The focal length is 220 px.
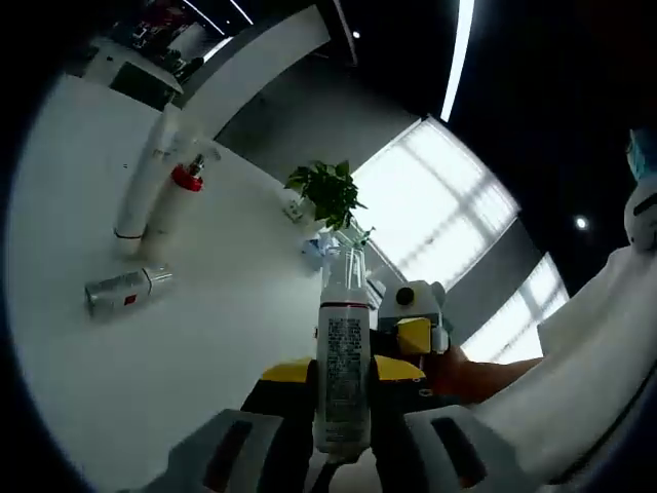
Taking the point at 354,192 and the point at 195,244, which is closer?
the point at 195,244

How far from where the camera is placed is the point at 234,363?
0.227m

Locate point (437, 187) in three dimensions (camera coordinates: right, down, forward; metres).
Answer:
(1.161, -0.854, 2.242)

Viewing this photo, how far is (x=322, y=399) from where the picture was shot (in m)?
0.092

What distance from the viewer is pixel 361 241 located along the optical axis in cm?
126.9

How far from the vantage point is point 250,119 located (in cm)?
263.0

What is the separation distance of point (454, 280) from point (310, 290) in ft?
7.024

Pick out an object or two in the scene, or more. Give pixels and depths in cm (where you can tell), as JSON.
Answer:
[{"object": "spray bottle", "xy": [344, 349], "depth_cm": 10.3}, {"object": "worktop", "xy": [205, 338], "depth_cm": 21.7}, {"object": "silver bottle", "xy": [124, 291]}, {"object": "potted plant", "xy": [329, 194], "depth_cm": 96.4}, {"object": "white table", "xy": [216, 309], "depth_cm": 26.6}]

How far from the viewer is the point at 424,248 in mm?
2282

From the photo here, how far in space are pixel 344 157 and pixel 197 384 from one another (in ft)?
8.698

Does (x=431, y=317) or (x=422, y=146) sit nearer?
(x=431, y=317)

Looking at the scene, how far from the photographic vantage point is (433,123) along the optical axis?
7.246ft

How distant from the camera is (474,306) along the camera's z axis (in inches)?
82.31

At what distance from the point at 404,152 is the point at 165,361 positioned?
9.085 feet

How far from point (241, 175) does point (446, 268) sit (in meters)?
2.196

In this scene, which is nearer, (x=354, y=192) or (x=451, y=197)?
(x=354, y=192)

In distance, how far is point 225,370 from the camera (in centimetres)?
20.7

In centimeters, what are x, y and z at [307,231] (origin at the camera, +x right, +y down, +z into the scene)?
(-15.0, -14.2, 104.5)
